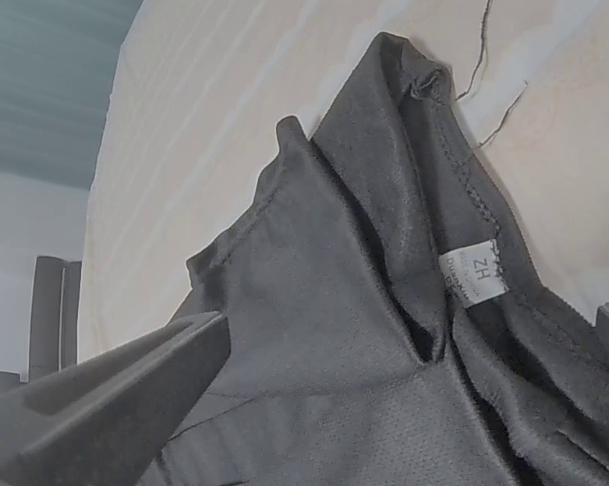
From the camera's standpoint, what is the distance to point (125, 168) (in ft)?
2.355

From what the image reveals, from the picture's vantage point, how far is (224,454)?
0.263 metres

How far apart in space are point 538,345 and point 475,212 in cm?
4.7

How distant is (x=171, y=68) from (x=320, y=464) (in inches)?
21.84

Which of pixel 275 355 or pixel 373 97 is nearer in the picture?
pixel 373 97

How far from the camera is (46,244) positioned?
2253mm

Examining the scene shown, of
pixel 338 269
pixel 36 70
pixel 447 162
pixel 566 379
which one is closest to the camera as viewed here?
pixel 566 379

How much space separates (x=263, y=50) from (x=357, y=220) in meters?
0.193

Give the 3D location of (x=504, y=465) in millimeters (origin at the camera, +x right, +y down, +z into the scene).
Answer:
(52, 67, 105)

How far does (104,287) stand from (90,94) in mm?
1541

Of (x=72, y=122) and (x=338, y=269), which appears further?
(x=72, y=122)

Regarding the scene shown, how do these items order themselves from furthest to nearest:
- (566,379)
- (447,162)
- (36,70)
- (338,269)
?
(36,70), (338,269), (447,162), (566,379)

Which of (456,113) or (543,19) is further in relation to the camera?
(456,113)

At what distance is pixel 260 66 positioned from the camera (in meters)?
0.287

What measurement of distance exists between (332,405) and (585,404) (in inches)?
4.00

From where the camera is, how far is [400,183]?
0.473 ft

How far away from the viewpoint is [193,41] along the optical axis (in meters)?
0.478

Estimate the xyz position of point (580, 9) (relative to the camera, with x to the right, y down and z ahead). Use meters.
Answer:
(0.087, -0.071, 0.094)

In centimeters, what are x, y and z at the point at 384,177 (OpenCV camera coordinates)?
(3.0, -2.4, 15.2)

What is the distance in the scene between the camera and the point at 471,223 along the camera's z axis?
5.03 inches

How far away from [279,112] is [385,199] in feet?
0.420

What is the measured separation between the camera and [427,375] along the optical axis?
127mm

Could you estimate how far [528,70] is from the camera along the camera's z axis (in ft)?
0.367
